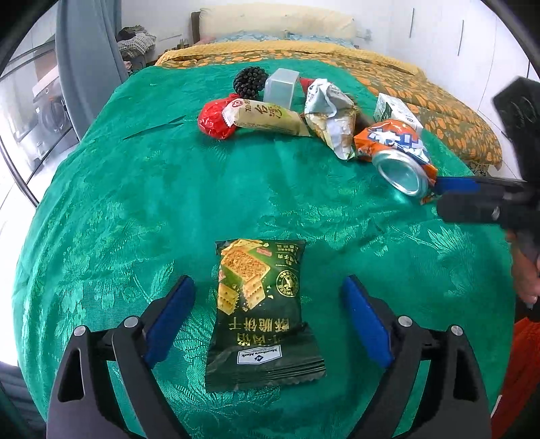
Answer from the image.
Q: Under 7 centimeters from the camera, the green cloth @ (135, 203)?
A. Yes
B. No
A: B.
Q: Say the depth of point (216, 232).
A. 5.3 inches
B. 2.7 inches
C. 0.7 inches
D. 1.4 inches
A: A.
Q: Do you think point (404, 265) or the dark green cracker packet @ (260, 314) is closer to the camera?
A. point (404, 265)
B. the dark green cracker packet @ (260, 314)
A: B.
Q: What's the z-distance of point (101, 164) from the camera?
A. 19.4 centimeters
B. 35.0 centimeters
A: A.
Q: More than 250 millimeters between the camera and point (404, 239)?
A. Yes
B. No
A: B.
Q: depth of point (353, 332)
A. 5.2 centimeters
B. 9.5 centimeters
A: B.
